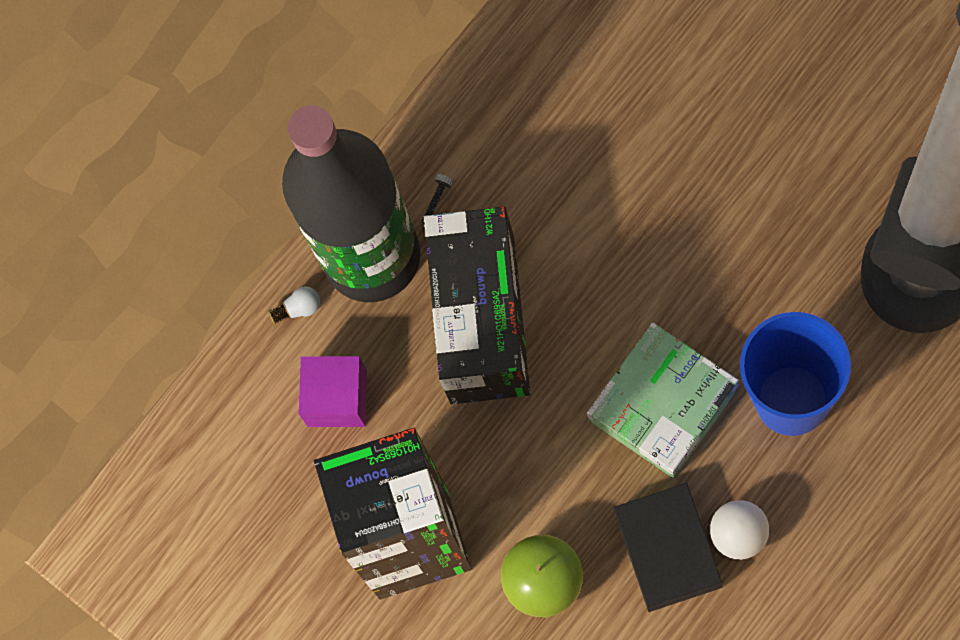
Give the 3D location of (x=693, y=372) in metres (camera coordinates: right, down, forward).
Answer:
(0.157, 0.039, 1.970)

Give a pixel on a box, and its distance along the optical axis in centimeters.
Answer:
(392, 514), 178.6 centimeters

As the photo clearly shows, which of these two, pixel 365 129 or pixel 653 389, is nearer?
pixel 653 389

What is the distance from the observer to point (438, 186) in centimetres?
204.7

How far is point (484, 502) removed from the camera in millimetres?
1988

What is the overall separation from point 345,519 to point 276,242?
1162mm

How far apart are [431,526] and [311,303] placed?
291 mm

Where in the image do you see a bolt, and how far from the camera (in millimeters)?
(438,193), 2044 millimeters

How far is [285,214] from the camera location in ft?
9.609

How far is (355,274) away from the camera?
1961 millimetres

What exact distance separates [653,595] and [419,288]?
300 millimetres

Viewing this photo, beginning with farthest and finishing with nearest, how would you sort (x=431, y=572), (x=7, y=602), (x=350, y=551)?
(x=7, y=602)
(x=431, y=572)
(x=350, y=551)

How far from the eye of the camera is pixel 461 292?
194.6 centimetres

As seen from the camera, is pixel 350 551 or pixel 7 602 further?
pixel 7 602

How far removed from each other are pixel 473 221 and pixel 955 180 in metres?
0.412

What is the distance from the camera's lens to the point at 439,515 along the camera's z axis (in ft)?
5.849

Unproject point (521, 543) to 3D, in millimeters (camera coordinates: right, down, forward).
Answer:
(30, 162, 1934)

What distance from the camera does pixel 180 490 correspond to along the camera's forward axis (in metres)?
2.012

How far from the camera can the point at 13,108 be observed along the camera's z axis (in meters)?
2.991
